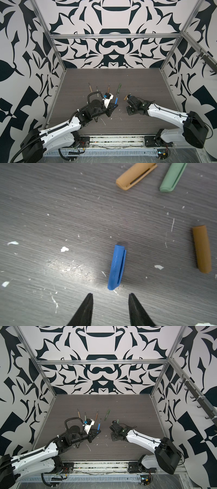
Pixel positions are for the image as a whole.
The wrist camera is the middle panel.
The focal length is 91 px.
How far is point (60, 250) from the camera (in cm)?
13.1
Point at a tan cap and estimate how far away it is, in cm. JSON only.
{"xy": [136, 176], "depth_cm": 11.1}
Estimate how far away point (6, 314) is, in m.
0.144
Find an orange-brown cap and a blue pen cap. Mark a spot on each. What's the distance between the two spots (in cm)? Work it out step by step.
Orange-brown cap: pixel (201, 249), depth ≈ 11.6 cm
Blue pen cap: pixel (117, 267), depth ≈ 12.0 cm
Gap in the image plane ≈ 11.0 cm
Depth gap = 12.0 - 11.6 = 0.4 cm
Distance = √(gap in the image plane² + depth gap²) = √(11.0² + 0.4²) = 11.0 cm
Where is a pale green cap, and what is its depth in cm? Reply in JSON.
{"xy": [171, 176], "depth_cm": 10.9}
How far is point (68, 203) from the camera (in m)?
0.125
